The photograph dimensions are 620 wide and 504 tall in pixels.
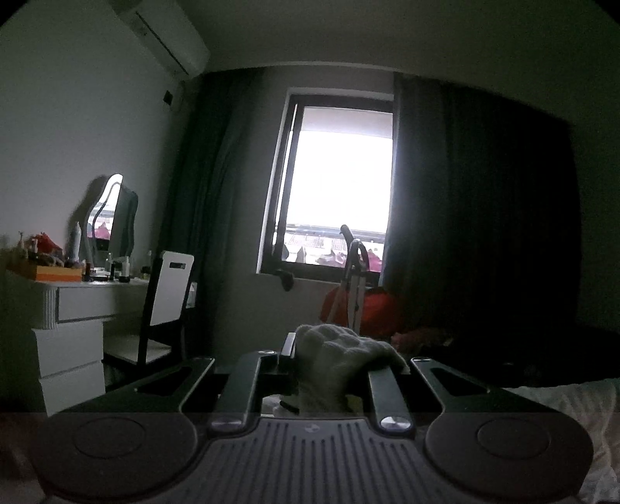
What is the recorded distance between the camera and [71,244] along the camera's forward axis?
3.015 ft

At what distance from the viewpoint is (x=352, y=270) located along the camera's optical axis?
1.292 m

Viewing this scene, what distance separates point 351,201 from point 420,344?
3.599 feet

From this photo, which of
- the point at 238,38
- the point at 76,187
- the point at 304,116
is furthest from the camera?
the point at 304,116

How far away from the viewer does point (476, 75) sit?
4.387 ft

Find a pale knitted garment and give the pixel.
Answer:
(333, 360)

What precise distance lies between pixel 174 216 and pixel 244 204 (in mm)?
520

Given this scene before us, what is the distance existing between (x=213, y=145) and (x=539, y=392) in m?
2.296

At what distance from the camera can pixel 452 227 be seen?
156.3 centimetres

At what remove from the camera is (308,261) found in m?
2.012

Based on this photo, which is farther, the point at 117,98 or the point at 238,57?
the point at 238,57

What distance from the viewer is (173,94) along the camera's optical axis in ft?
5.257

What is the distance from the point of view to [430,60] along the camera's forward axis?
1.375 m

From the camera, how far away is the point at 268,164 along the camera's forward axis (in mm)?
1903

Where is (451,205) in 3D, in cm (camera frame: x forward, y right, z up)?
(156.7, 84.9, 39.2)

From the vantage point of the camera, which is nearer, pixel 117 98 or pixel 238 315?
pixel 117 98

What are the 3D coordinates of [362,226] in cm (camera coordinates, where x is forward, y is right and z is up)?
(195.9, 35.1, 30.2)

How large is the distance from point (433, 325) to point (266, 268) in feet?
3.779
